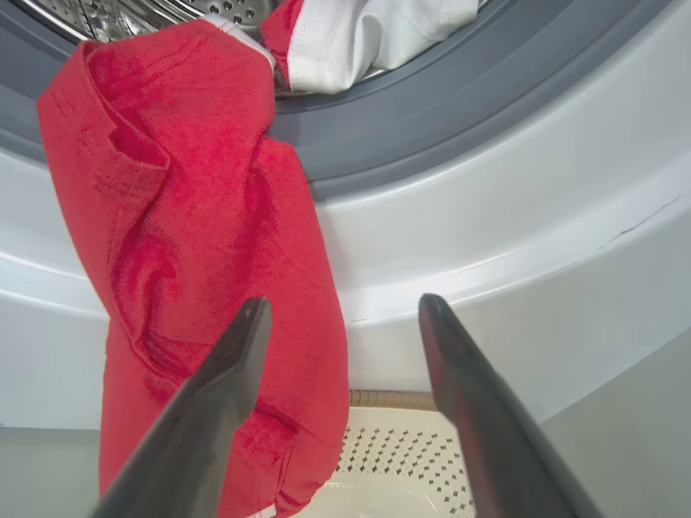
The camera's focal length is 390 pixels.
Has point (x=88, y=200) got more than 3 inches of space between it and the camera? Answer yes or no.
Yes

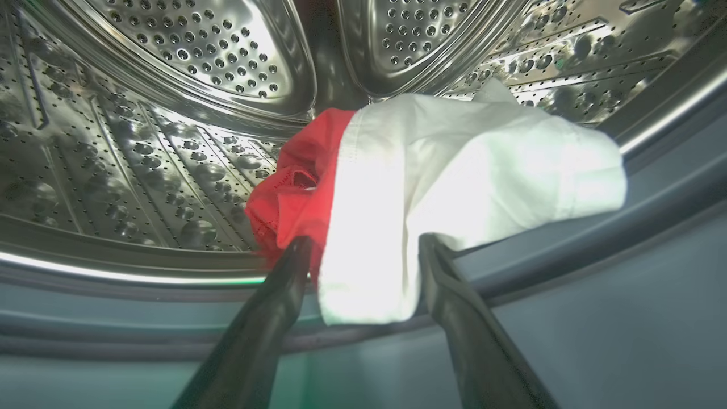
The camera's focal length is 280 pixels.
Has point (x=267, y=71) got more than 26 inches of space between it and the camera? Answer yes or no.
No

